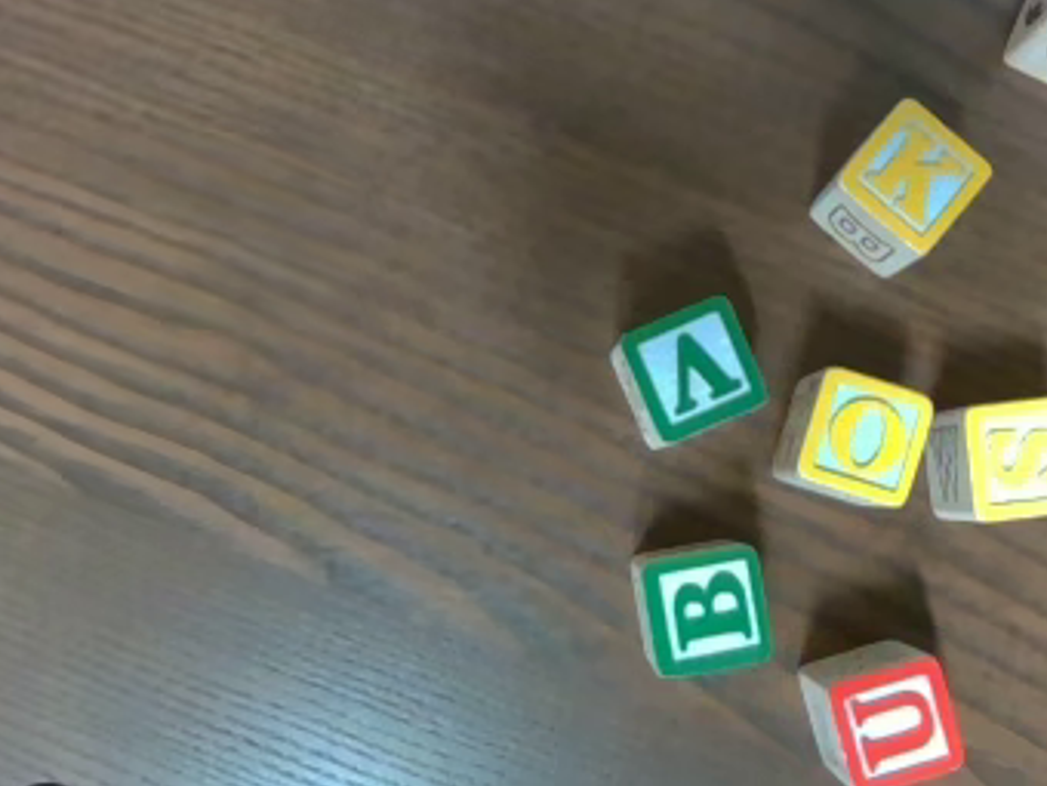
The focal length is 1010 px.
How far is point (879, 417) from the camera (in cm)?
25.6
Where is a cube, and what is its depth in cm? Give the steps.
Position in the image: (894, 198)
Opposite edges: (858, 154), (944, 229)
Size in the image = sqrt((944 - 858)^2 + (229 - 154)^2) = 114 px
True size: about 2.9 cm
Depth = focal length * true size / size in the image = 1010 * 2.9 / 114 = 25.7 cm
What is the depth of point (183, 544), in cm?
28.2
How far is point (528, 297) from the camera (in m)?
0.284
